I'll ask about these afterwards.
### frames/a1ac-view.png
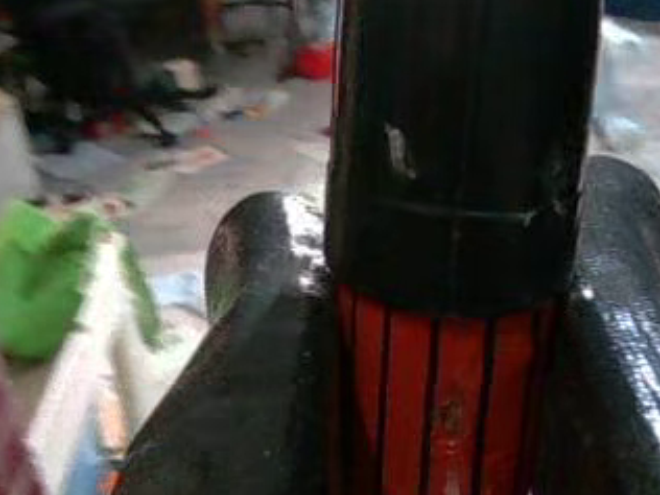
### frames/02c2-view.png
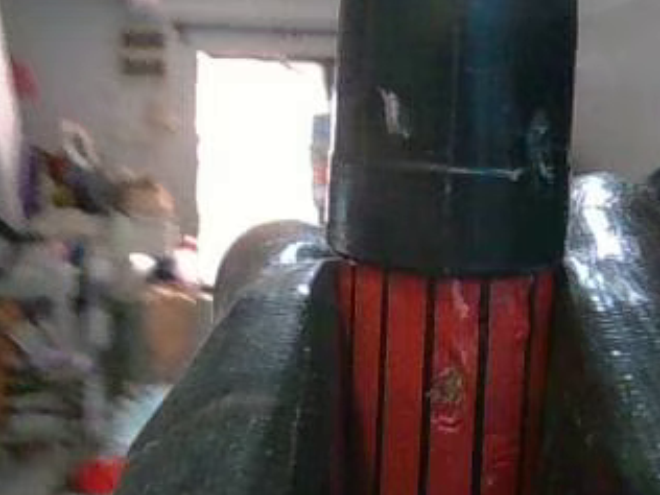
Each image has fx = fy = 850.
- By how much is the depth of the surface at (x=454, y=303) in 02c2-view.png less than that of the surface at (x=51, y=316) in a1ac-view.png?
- 954 millimetres.
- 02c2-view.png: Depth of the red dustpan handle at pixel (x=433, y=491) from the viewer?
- 77 millimetres.
